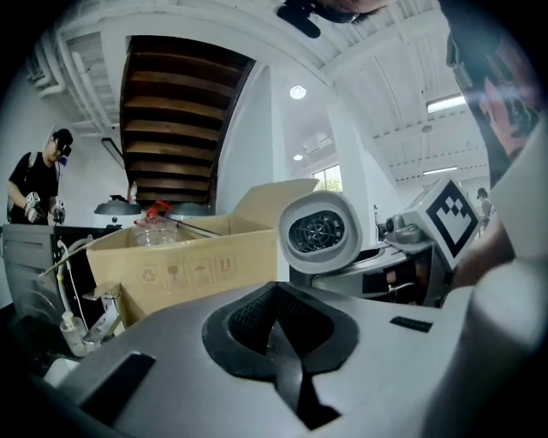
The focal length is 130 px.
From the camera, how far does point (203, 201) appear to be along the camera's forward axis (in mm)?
2186

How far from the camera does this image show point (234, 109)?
4.941ft

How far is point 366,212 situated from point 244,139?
4.474 ft

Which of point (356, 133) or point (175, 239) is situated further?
point (356, 133)

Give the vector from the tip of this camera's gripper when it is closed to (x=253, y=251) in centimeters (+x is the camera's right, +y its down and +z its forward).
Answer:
(-6.9, 3.7, 23.6)

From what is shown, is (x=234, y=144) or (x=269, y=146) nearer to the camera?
(x=269, y=146)

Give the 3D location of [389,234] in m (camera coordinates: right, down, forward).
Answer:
(0.152, 0.022, 0.139)

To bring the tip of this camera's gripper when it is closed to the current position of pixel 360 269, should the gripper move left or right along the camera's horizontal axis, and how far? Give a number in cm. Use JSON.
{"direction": "right", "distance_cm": 7.2}

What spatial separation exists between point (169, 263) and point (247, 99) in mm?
1868

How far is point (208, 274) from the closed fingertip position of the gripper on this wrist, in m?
0.258

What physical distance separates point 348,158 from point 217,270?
1441 millimetres

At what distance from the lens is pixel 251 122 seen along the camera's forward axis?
3.475 ft

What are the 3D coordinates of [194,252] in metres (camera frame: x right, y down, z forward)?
(-0.185, 0.079, 0.263)

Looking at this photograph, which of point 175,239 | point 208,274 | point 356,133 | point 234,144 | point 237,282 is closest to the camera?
point 208,274

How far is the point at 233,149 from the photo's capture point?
1.491m

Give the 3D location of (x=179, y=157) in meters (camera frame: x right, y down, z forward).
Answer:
(-1.380, -0.875, 1.505)

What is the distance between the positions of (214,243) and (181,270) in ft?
0.340

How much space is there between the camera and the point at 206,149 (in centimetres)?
159.9

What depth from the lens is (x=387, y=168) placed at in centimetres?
306.1

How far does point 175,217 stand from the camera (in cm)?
103.5

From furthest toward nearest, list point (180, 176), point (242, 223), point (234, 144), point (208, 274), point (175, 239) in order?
point (180, 176) → point (234, 144) → point (242, 223) → point (175, 239) → point (208, 274)

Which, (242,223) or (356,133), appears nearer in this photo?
(242,223)

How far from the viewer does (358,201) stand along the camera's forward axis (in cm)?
106.9

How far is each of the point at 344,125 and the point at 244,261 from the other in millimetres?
1660

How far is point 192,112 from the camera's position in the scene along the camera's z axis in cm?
106.5

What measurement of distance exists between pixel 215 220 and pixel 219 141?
1.297 meters

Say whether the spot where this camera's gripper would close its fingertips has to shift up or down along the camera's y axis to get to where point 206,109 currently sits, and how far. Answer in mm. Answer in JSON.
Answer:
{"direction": "up", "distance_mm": 1343}
